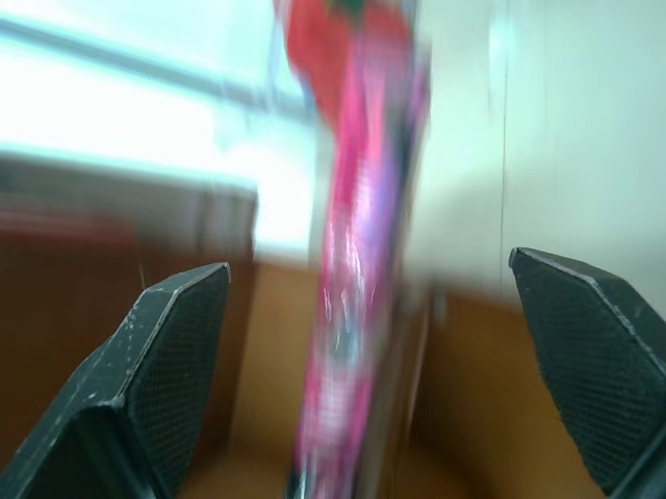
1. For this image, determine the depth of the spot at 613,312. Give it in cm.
Approximately 6.8 cm.
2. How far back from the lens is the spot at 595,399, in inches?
Depth: 2.8 in.
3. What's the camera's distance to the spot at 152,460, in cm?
Roughly 6.4 cm.
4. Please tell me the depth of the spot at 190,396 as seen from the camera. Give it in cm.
That's 7.7 cm.
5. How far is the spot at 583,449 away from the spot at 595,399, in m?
It's about 0.011 m.
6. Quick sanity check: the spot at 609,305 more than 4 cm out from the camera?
yes
